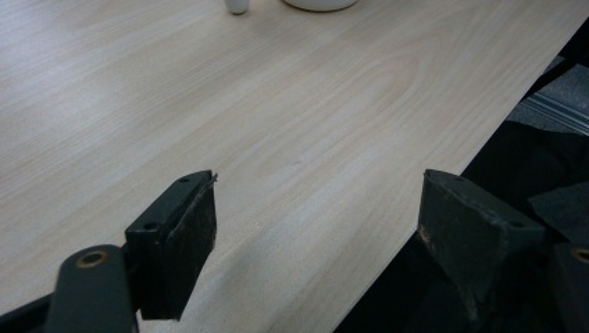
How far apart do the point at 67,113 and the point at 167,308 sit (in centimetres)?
14.6

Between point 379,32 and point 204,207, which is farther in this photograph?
point 379,32

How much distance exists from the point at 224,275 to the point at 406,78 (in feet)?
0.477

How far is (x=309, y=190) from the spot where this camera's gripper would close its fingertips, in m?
0.022

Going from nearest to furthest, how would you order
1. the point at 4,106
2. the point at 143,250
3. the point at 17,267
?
1. the point at 143,250
2. the point at 17,267
3. the point at 4,106

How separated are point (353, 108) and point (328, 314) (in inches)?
4.03

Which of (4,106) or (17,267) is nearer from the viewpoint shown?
(17,267)

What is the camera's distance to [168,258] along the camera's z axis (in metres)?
0.064

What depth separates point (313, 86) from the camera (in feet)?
0.563

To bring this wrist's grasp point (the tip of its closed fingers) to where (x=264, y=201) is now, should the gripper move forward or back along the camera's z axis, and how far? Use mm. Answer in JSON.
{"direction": "forward", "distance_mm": 18}

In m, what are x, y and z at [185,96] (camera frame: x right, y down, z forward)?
(-0.060, -0.039, 0.166)

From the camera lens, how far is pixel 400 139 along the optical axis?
0.151 m

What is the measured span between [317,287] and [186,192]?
0.063m

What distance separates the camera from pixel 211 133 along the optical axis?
152 millimetres

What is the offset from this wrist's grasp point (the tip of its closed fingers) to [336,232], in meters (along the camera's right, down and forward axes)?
(0.008, 0.020, 0.011)

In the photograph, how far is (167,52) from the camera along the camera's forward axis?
0.616 feet

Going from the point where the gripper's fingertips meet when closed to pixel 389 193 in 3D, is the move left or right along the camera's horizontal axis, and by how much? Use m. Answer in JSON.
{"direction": "right", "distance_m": 0.033}

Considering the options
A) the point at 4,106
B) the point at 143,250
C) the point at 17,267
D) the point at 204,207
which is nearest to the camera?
the point at 143,250

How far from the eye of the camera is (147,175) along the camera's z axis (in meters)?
0.138

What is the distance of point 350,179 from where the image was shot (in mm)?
138

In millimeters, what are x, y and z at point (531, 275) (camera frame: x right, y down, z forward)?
(52, 24, 65)

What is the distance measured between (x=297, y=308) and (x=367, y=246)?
36 millimetres

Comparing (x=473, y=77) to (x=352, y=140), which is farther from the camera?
(x=473, y=77)

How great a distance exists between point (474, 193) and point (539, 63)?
0.544 feet

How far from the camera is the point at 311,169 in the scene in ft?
0.462

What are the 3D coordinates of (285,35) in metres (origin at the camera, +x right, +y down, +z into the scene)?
(-0.006, -0.087, 0.198)

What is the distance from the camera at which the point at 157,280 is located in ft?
0.207
